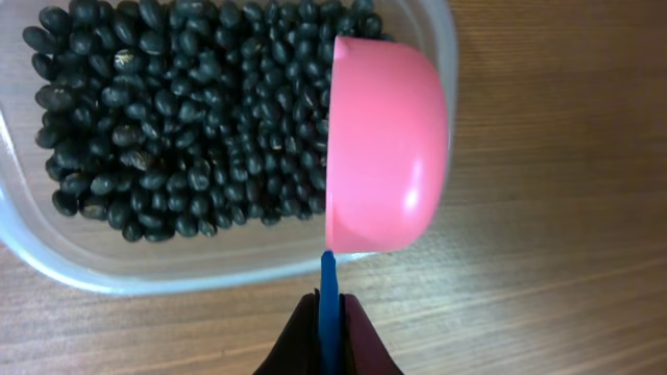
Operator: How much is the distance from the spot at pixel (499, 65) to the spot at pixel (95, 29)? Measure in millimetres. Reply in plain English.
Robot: They're about 214 millimeters apart.
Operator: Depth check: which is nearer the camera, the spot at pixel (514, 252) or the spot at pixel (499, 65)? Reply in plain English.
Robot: The nearer one is the spot at pixel (499, 65).
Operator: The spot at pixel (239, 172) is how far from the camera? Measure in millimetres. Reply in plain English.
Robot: The depth is 147 millimeters.
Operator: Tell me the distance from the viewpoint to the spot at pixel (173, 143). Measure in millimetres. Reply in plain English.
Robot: I'd say 140 millimeters.
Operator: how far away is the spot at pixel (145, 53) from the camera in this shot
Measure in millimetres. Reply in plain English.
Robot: It's about 129 millimeters away.
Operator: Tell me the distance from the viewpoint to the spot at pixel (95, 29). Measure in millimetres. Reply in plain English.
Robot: Around 121 millimeters.
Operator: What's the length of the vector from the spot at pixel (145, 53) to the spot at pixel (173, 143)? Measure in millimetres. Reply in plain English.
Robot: 36 millimeters
